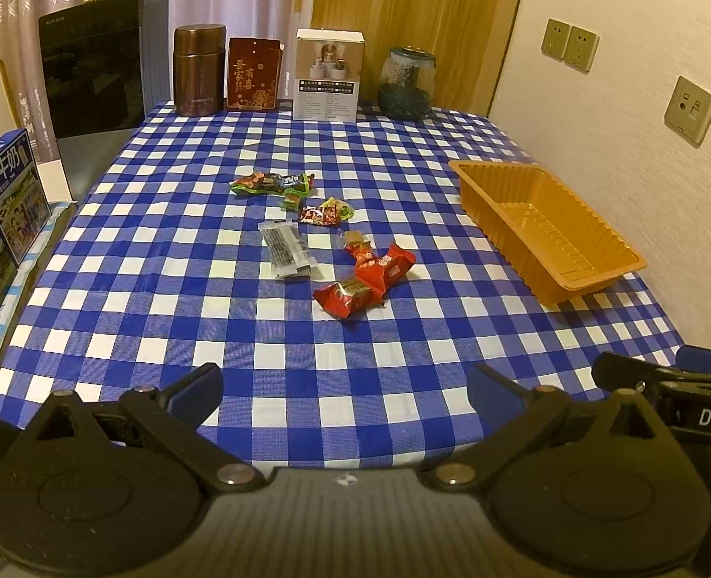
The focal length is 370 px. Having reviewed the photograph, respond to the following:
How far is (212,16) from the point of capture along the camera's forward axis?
118.3cm

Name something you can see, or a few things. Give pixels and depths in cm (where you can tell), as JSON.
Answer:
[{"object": "snacks", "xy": [356, 240], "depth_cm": 44.2}, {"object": "orange tray", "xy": [606, 279]}, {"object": "table", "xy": [155, 279], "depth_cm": 35.4}]

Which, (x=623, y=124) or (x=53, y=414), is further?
(x=623, y=124)

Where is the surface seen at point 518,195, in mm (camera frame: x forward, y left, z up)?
(573, -274, 154)

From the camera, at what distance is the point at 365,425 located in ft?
0.937

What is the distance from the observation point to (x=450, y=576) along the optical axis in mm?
39

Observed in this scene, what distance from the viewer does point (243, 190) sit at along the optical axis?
1.554 feet

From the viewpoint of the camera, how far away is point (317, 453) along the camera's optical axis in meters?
0.263

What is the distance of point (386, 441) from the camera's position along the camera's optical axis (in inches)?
10.92

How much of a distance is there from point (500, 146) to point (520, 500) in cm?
84.8

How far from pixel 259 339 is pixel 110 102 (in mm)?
853

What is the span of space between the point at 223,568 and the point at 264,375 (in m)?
0.273

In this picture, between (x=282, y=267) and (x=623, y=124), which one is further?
(x=623, y=124)

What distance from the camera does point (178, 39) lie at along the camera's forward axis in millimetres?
547

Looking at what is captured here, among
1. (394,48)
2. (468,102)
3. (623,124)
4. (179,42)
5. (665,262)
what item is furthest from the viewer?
(468,102)

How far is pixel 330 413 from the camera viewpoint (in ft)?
0.948

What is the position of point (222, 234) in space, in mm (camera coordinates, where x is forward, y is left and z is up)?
(421, 157, 65)

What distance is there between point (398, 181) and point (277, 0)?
4.079 feet
